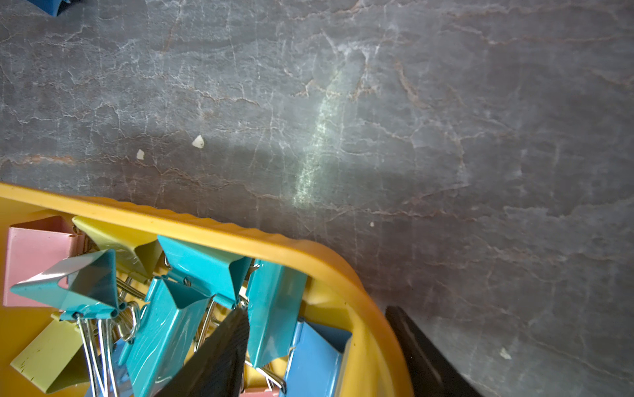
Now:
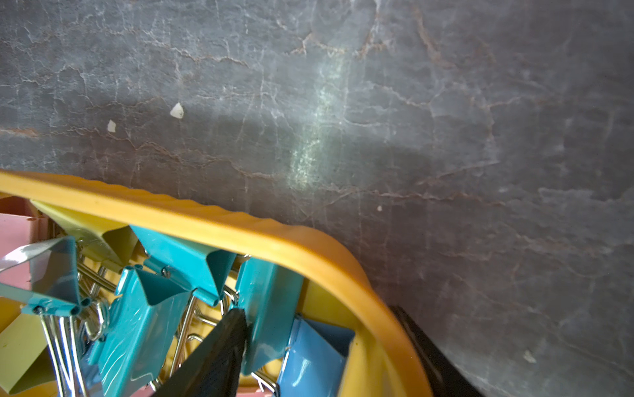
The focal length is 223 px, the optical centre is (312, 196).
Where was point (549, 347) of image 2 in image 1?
[521, 345]
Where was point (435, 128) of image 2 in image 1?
[416, 157]
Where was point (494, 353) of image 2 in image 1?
[475, 351]
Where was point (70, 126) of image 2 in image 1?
[103, 154]
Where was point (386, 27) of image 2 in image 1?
[373, 76]
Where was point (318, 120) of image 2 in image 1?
[318, 150]
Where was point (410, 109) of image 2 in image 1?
[395, 141]
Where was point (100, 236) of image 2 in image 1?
[132, 250]
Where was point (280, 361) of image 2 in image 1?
[285, 360]
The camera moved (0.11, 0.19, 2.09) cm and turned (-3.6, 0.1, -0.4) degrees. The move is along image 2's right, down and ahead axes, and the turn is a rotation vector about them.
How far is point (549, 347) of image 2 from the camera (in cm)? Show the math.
Match in image 1: (521, 345)
Lens distortion: small, but non-square pixels can throw off triangulation
Depth by eye ≈ 10.8 cm
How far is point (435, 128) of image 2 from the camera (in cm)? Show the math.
Match in image 1: (416, 157)
Lens distortion: small
Without the rotation = (416, 157) rotated by (3.6, -0.1, 0.4) degrees = (417, 143)
Disparity in x = 417 − 435 = -18 px
Pixels from centre = 417 − 312 = 105 px
Depth = (focal length × move right − pixels from centre × move ahead) ÷ disparity = (223 × 0.11 − 105 × 2.09) ÷ (-18) = (24.53 − 219.45) ÷ (-18) = -194.92 ÷ (-18) = 10.8 cm
